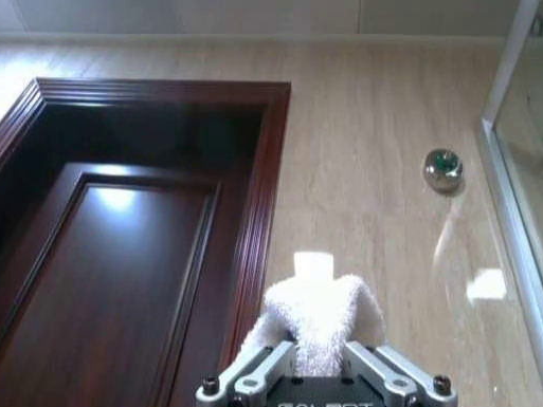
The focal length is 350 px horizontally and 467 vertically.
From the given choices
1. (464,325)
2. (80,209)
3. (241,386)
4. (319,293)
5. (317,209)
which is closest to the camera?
(241,386)

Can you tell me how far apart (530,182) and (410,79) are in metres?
0.444

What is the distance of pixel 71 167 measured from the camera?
115.3 cm

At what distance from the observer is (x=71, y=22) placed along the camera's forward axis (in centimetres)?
133.4

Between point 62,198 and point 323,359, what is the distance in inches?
44.08

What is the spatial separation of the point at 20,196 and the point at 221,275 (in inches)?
25.74

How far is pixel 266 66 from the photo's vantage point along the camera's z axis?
1159 millimetres

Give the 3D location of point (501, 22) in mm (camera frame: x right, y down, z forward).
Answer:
(742, -438, 1073)

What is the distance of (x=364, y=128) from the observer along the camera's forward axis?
95.9cm

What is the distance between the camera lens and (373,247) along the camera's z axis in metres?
0.751

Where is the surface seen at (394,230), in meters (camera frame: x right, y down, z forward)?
(0.283, 0.048, 0.770)

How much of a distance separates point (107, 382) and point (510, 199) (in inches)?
37.35

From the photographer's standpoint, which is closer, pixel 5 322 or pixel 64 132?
pixel 5 322

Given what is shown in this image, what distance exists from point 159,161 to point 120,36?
461 millimetres

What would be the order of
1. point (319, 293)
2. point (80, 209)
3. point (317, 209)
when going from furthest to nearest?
point (80, 209) → point (317, 209) → point (319, 293)

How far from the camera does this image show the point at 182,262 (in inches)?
35.50

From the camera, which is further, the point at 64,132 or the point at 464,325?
the point at 64,132

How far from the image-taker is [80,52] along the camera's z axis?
1.311 meters

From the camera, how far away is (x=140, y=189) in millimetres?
1070

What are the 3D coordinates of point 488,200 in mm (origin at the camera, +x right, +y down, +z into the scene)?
(523, -6, 788)

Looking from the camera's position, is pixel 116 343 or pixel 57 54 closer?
pixel 116 343

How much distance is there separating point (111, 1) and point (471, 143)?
1220 mm

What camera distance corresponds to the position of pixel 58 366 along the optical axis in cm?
79.5
